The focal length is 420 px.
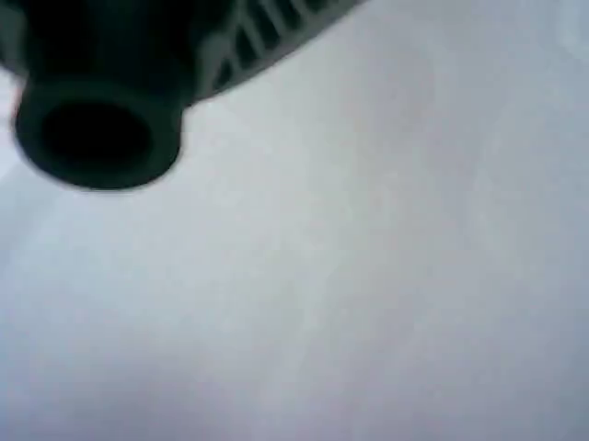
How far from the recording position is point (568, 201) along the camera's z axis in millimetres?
197

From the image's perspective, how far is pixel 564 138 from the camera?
0.607 ft

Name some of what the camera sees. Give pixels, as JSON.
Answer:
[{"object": "black sleeve", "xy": [97, 129]}]

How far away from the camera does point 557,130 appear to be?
184mm

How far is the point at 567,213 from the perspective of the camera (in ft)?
0.652

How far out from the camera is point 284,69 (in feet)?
0.587

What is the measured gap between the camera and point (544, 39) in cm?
17.0

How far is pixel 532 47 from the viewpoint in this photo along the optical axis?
171mm

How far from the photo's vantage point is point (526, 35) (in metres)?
0.169
